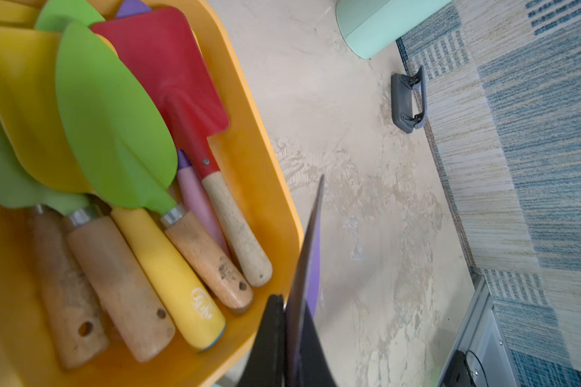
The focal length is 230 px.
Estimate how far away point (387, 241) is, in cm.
35.4
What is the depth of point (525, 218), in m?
0.46
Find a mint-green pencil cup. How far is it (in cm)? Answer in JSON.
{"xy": [389, 3], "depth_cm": 31.9}
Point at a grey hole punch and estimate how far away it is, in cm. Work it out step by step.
Position in the image: (405, 83)
Edges: (407, 75), (410, 132)
Span in pixels = √((410 - 407)² + (132 - 75)²) = 57 px
Physical span ≈ 10.9 cm
Distance from the camera = focal length × physical span / span in pixels = 230 × 10.9 / 57 = 44.0 cm
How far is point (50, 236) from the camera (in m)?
0.13
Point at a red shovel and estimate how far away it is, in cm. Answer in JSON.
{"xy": [152, 40], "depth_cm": 16.3}
